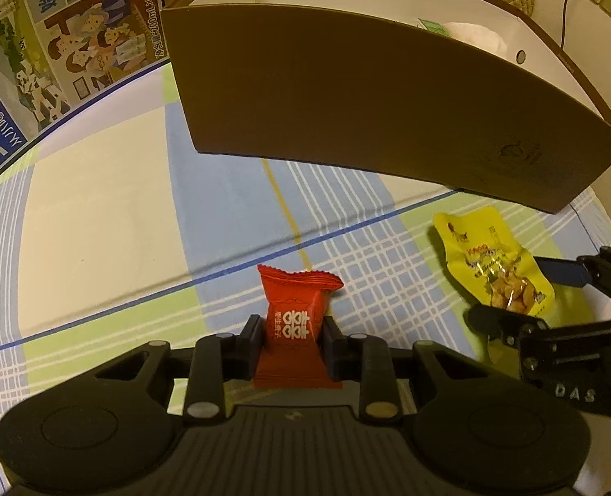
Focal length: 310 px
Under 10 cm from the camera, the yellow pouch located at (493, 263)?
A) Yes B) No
B
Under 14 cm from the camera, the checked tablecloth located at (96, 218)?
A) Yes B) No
B
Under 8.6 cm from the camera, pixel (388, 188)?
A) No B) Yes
A
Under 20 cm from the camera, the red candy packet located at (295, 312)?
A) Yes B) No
A
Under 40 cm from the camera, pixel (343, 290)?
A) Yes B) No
A
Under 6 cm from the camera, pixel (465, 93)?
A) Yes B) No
B
